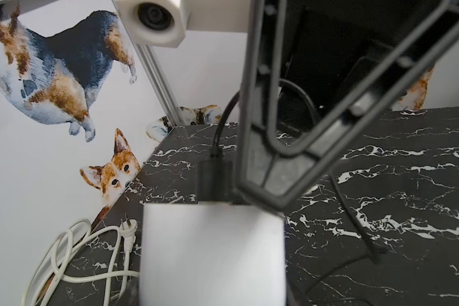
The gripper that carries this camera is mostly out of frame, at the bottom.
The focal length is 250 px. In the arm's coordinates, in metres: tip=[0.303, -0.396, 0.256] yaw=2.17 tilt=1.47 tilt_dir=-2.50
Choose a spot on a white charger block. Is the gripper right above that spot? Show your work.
White charger block: pixel (212, 270)
Where the gripper would land: (213, 290)
Error right in the picture ≈ 0.009 m
Error up in the picture ≈ -0.010 m, after correcting for the viewing angle (in raw pixels, the point is above the landing spot)
Picture right, in the arm's axes = (cos(yaw), sin(yaw)) = (cos(2.17), sin(2.17)) = (-0.564, 0.826)
Picture up, in the arm's axes = (-sin(yaw), cos(yaw)) = (-0.826, -0.564)
Move = error right × picture right + error up × picture up = 0.009 × (-0.564, 0.826) + (-0.010) × (-0.826, -0.564) = (0.003, 0.013) m
Target = tip + move = (0.303, -0.396) + (0.003, 0.013) = (0.306, -0.383) m
Length of the move = √(0.003² + 0.013²) = 0.013 m
Lined up (within 0.02 m)? 0.013 < 0.02, so yes
